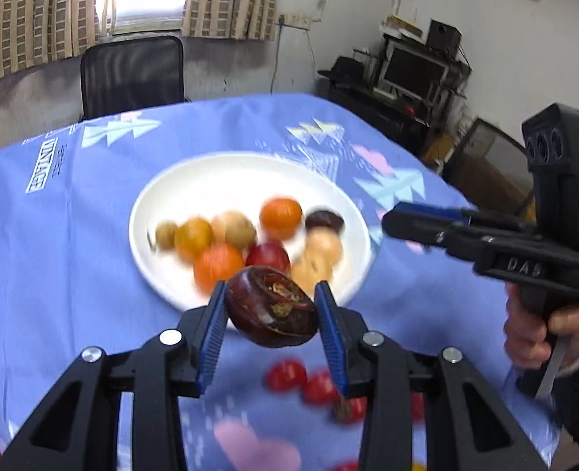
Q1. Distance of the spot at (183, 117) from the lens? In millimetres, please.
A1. 472

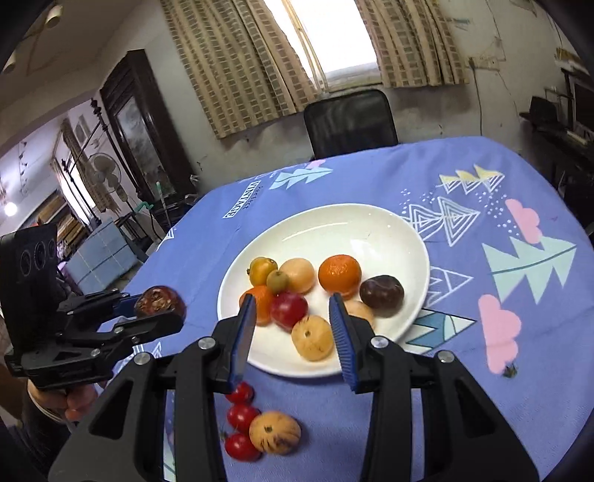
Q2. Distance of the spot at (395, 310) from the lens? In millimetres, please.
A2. 199

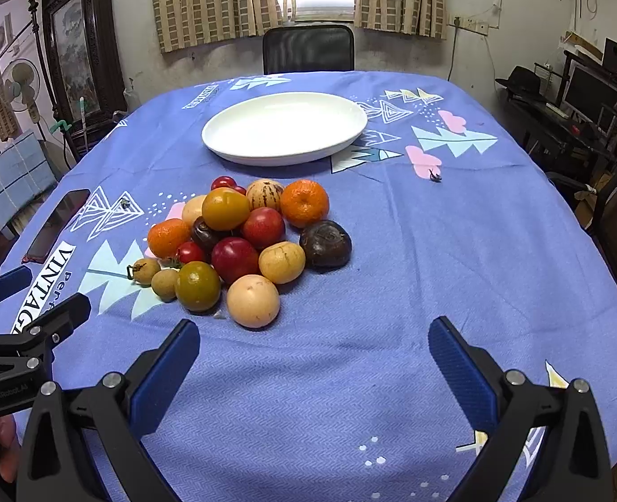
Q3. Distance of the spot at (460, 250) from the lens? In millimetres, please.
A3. 240

